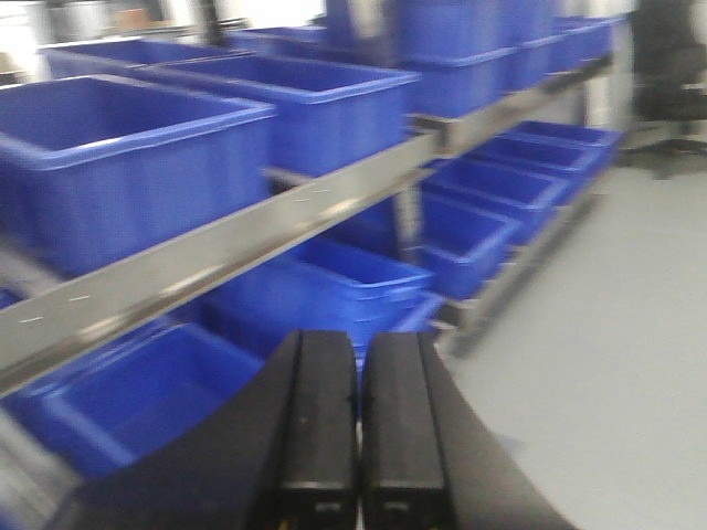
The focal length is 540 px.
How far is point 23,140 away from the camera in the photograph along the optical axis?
967mm

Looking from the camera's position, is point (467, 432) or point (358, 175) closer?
point (467, 432)

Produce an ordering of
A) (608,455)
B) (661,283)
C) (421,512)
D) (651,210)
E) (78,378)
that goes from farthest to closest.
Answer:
(651,210)
(661,283)
(608,455)
(78,378)
(421,512)

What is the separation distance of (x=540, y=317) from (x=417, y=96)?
897 mm

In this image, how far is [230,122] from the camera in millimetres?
845

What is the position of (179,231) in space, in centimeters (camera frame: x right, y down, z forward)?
(-24.5, -1.4, 83.2)

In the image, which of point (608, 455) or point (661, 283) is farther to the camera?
point (661, 283)

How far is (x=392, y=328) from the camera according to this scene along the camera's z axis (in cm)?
129.2

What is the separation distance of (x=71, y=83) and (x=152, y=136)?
48.3 cm

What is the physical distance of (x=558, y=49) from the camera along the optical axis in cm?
214.7

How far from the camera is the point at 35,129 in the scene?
93.6 cm

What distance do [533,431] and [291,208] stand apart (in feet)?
3.00

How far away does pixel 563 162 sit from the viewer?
2795mm

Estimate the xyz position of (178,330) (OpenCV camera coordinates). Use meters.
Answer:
(-0.367, 0.204, 1.240)

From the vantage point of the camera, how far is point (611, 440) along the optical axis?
1.35 m

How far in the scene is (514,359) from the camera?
1.69 m

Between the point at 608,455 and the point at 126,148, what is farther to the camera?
the point at 608,455

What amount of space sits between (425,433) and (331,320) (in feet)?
3.72

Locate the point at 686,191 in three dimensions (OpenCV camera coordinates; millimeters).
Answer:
(1640, -233, 2604)

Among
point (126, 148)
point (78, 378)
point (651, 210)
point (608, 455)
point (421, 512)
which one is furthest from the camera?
point (651, 210)

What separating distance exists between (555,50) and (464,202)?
26.63 inches

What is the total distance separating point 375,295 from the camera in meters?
1.20

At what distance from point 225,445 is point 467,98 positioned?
60.66 inches
